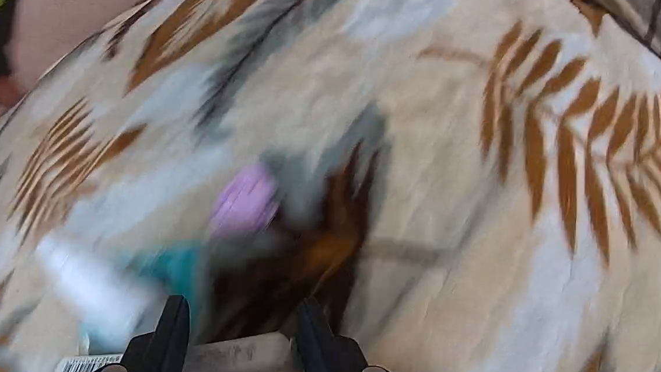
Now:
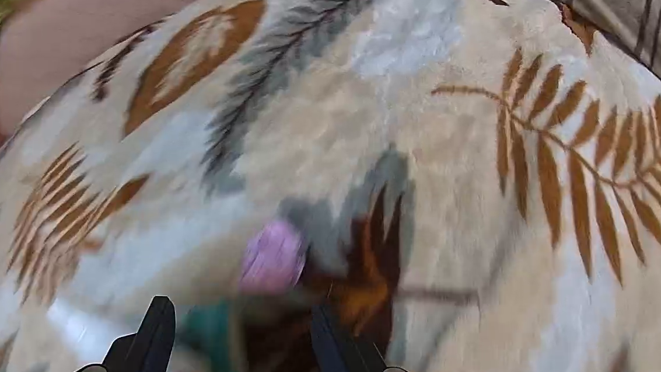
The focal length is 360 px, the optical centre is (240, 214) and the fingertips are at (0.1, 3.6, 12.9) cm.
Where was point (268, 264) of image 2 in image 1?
[237, 209]
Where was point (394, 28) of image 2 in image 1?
out of view
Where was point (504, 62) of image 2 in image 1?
[500, 33]
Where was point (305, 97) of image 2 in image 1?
[297, 57]
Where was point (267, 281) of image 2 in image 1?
[235, 224]
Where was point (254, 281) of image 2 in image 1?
[223, 225]
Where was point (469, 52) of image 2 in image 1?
[464, 21]
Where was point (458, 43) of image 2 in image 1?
[453, 11]
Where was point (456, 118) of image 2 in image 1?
[441, 82]
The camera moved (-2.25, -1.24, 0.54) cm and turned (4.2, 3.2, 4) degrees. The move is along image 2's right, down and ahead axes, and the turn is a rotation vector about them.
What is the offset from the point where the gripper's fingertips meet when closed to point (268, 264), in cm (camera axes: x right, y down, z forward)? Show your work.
In image 1: (237, 209)
Lens distortion: small
Corrected for the turn = (237, 209) rotated by (-4.2, -3.2, -4) degrees = (217, 236)
Parallax in x = 217 - 268 = -51 px
Pixels from centre = 217 - 240 = -23 px
Depth = (focal length × move right - pixels from centre × move ahead) / parallax = (360 × (-2.25) - (-23) × 0.54) / (-51) = (-810 - (-12.42)) / (-51) = -797.58 / (-51) = 15.6 cm
Right of the camera = (x - centre x) × depth / focal length = (268 - 240) × 15.6 / 360 = 1.2 cm
Down from the camera = (y - centre y) × depth / focal length = (264 - 214) × 15.6 / 360 = 2.2 cm
Offset = (right, down, depth) - fingertips = (1.2, 2.2, 15.6) - (0.1, 3.6, 12.9) = (1.1, -1.4, 2.7) cm
Would the fingertips close on that exact spot? no
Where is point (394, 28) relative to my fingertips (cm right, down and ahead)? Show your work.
In image 1: out of view, so can't triangulate
Estimated depth ≈ 19.9 cm
Right of the camera ≈ 10.2 cm
Down from the camera ≈ -12.3 cm
Offset = (right, down, depth) - fingertips = (10.2, -12.3, 19.9) - (0.1, 3.6, 12.9) = (10.1, -15.9, 7.0) cm
Would the fingertips close on that exact spot? no
